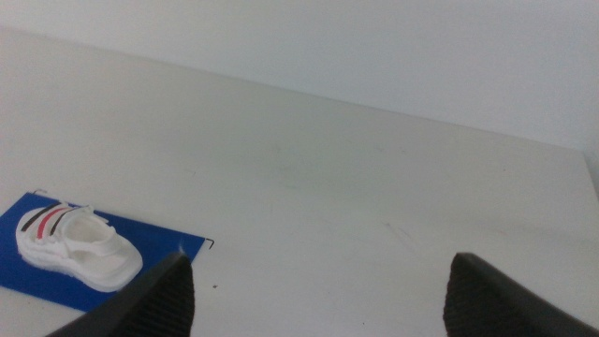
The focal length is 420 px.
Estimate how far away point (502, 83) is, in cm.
55.6
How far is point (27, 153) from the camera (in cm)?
48.7
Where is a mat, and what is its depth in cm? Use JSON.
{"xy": [160, 238], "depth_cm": 40.9}
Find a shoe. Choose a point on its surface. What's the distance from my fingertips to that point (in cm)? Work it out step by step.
Where the fingertips would meet: at (323, 280), depth ≈ 11.9 cm
Shoe: at (80, 248), depth ≈ 35.2 cm
Forward = object depth − fingertip depth = 35.2 − 11.9 = 23.3 cm
Right of the fingertips ≈ -18.8 cm
Down from the fingertips ≈ 3.5 cm
Straight-line distance = √(forward² + right² + down²) = √(23.3² + (-18.8)² + 3.5²) = 30.1 cm
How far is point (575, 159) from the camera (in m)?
0.550
